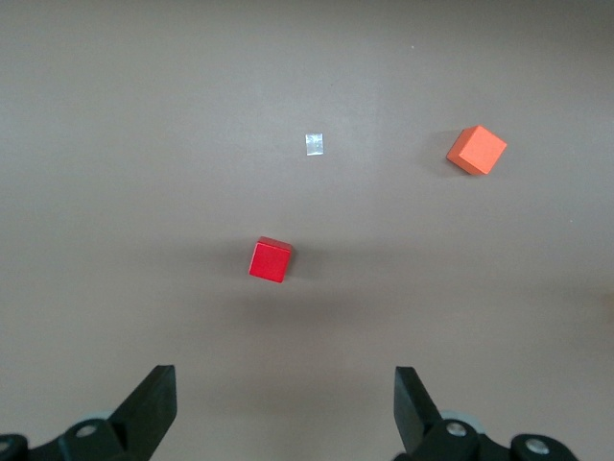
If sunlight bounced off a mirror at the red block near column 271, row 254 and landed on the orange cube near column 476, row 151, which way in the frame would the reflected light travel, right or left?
right
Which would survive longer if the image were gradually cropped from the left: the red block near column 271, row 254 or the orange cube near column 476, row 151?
the orange cube
